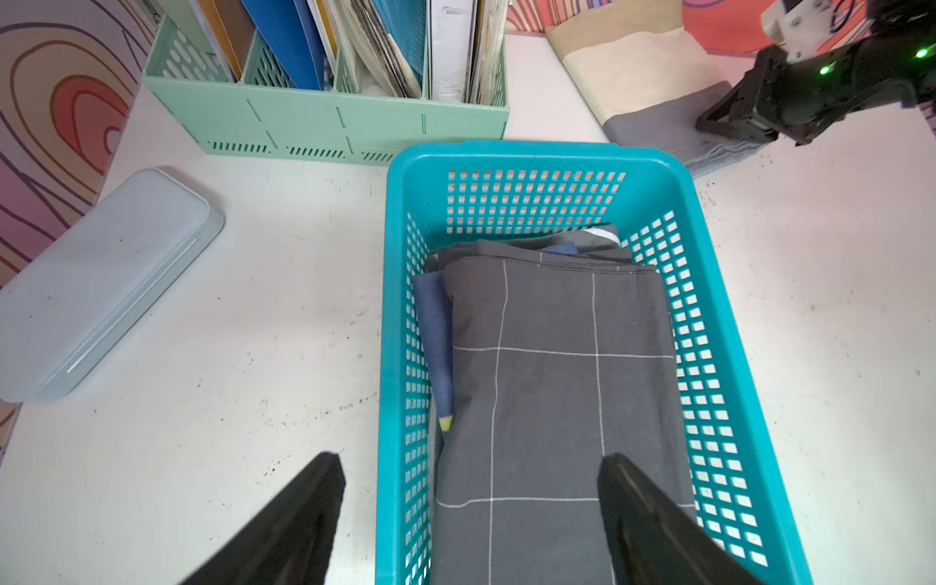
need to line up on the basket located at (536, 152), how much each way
2.3 inches right and 2.3 inches up

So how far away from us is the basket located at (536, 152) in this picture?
~11.0 inches

